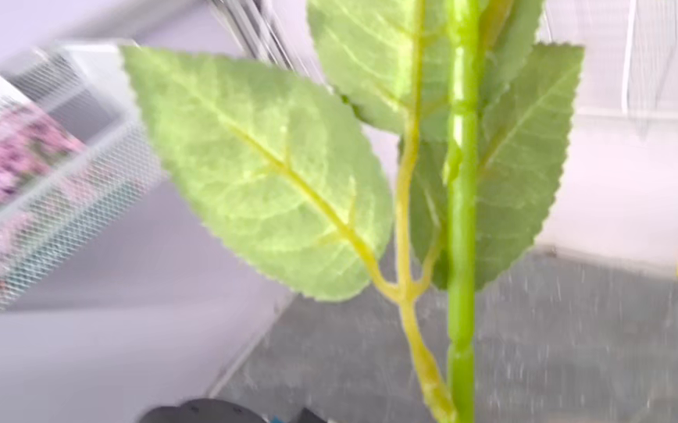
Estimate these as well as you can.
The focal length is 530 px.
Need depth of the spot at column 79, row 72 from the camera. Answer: I'd estimate 0.592 metres.
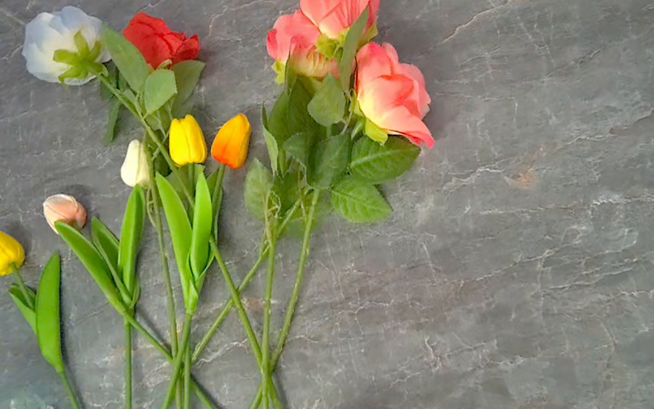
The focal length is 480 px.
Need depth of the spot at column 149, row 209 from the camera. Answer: I'd estimate 0.447 metres.
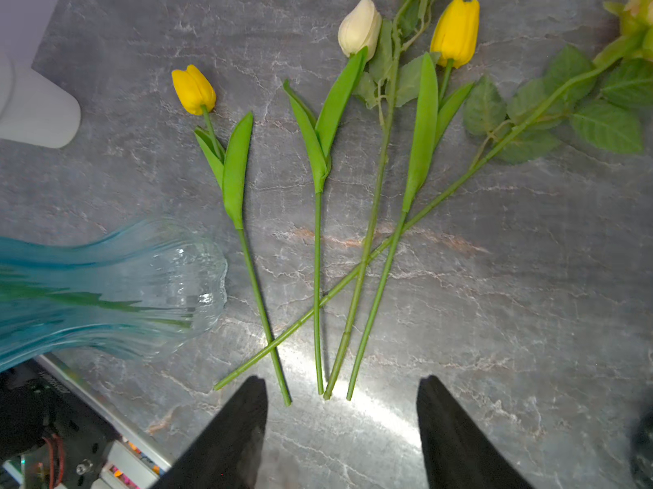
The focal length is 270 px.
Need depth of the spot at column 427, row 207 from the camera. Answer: I'd estimate 0.231 metres.
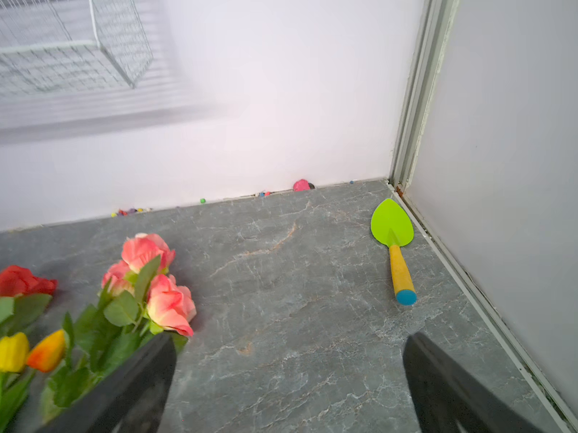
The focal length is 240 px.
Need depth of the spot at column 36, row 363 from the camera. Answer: I'd estimate 0.298 metres.
